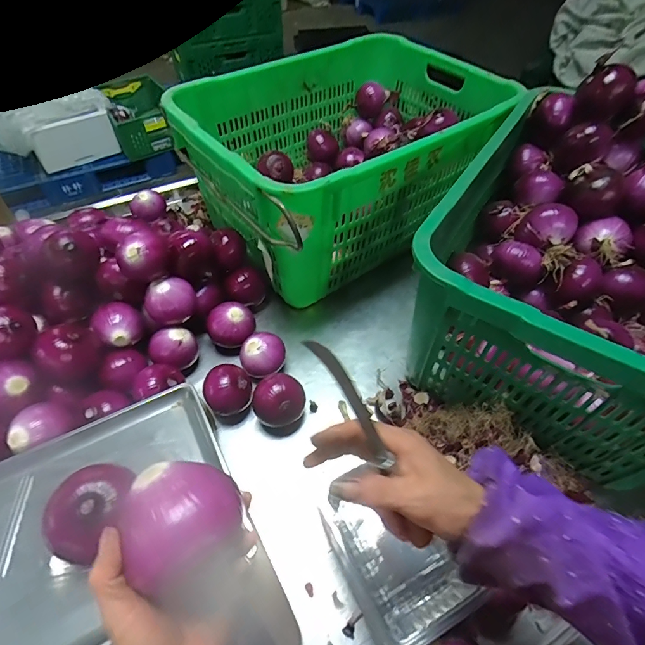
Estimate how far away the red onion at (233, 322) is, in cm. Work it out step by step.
Edge pixels: (205, 325), (256, 325)
True span: about 9.1 cm
Apparent span = 256 - 205 = 51 px
Focal length: about 400 px
Distance from the camera = focal length * true span / apparent span = 400 * 9.1 / 51 = 71.4 cm
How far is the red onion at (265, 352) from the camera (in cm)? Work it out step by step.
Edge pixels: (261, 331), (260, 379)
True span: about 8.2 cm
Apparent span = sqrt((261 - 260)^2 + (379 - 331)^2) = 48 px
Distance from the camera = focal length * true span / apparent span = 400 * 8.2 / 48 = 68.3 cm
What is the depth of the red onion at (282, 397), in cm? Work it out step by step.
Edge pixels: (279, 372), (279, 428)
True span: about 8.9 cm
Apparent span = 428 - 372 = 56 px
Distance from the camera = focal length * true span / apparent span = 400 * 8.9 / 56 = 63.6 cm
